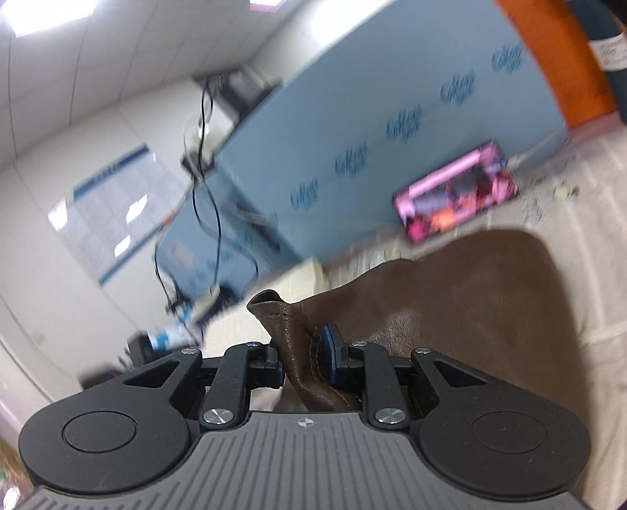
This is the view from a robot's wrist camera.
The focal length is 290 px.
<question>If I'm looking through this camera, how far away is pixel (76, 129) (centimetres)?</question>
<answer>182.0 cm.</answer>
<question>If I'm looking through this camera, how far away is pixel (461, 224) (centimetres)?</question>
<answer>31.1 cm.</answer>
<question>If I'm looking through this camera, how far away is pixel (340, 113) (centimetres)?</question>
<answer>32.8 cm.</answer>
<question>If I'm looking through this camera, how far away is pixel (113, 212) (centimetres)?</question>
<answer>187.8 cm.</answer>
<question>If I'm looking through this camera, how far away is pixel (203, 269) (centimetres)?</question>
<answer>64.2 cm.</answer>
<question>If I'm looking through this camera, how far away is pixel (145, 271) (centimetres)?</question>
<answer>190.6 cm.</answer>
